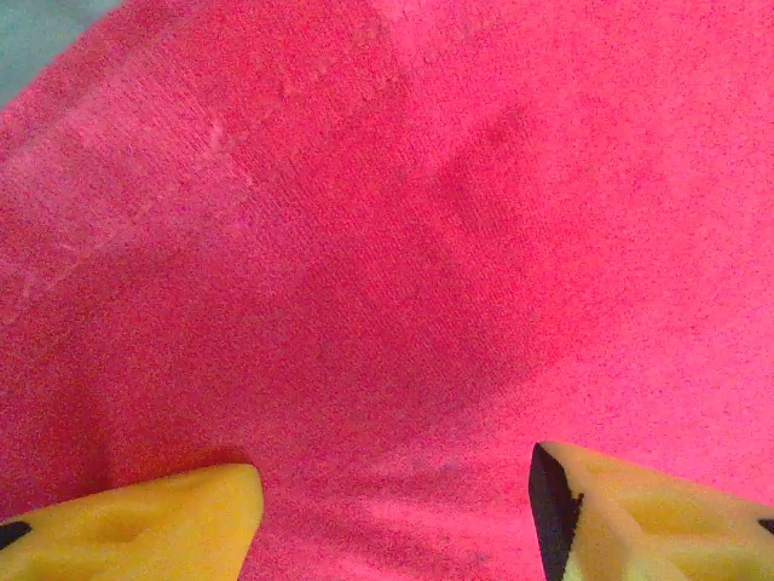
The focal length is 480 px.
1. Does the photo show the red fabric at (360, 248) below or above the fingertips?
In the photo, the red fabric at (360, 248) is above the fingertips.
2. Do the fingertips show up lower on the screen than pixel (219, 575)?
No.
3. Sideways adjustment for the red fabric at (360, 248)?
Looks like 0.4 centimeters to the left.
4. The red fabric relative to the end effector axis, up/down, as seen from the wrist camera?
Jog 4.6 centimeters up.
